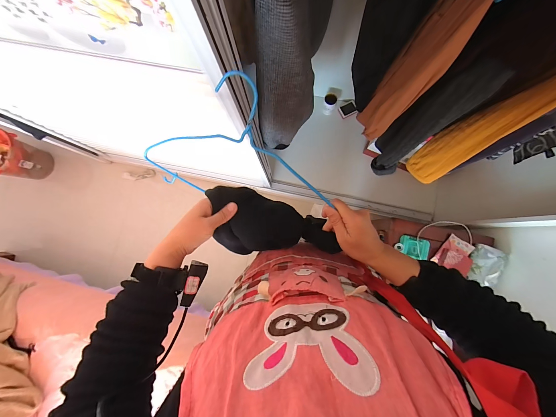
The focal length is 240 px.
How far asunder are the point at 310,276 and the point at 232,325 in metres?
0.130

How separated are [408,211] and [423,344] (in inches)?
48.09

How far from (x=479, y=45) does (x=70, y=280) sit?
5.887 feet

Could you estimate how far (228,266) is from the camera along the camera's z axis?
58.04 inches

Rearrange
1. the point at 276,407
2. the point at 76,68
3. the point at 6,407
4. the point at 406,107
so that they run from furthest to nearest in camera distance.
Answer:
1. the point at 76,68
2. the point at 6,407
3. the point at 406,107
4. the point at 276,407

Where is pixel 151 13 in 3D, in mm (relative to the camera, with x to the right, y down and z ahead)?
(-154, -237, 288)

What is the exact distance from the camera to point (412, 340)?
237 millimetres

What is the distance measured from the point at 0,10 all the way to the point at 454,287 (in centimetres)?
75.9

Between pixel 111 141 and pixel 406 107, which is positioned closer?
pixel 406 107

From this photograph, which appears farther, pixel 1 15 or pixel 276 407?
pixel 1 15

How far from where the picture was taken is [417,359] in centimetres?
21.2

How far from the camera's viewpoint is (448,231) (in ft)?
2.964

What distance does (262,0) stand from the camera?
356mm

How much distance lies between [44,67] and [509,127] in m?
1.550

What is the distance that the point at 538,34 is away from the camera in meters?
0.323

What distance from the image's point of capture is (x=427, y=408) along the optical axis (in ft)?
0.584

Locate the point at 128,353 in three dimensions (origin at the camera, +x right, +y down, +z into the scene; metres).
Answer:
(-0.192, 0.186, 0.305)

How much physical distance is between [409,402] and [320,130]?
1.394 metres

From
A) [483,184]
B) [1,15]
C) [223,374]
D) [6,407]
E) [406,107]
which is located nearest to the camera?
[223,374]

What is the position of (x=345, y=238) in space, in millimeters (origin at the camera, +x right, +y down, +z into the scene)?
(109, 48, 382)

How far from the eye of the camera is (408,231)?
0.914 meters

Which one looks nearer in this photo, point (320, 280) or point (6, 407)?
point (320, 280)

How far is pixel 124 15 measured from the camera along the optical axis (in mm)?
300
